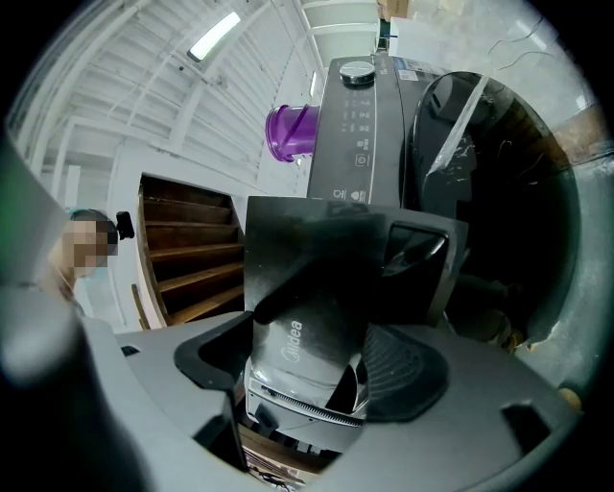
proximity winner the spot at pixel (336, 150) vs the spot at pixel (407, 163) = The spot at pixel (407, 163).
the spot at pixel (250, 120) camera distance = 194.4 cm.
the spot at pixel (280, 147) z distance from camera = 33.7 cm.
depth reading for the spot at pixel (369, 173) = 17.8 cm.
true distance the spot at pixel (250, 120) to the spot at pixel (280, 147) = 262.1 cm.
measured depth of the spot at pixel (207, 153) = 150.1 cm.
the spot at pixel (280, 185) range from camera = 331.1 cm.
